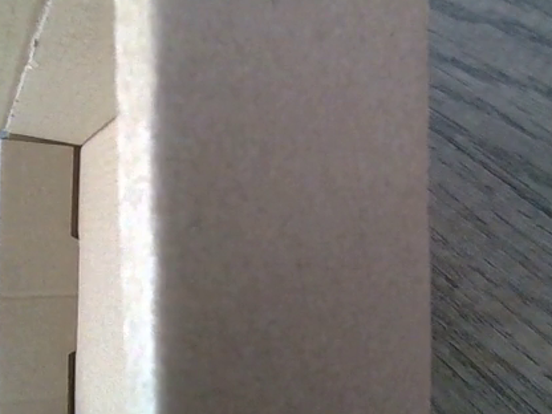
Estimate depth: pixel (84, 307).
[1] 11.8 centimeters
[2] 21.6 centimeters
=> [2] 21.6 centimeters
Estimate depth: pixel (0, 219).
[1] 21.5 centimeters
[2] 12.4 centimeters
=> [1] 21.5 centimeters
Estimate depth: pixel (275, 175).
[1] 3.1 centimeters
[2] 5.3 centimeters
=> [2] 5.3 centimeters
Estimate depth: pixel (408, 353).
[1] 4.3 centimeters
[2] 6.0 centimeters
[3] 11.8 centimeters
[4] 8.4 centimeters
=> [2] 6.0 centimeters
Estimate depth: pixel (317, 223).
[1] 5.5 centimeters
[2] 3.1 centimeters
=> [1] 5.5 centimeters
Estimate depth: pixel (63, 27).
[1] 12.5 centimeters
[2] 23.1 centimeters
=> [1] 12.5 centimeters
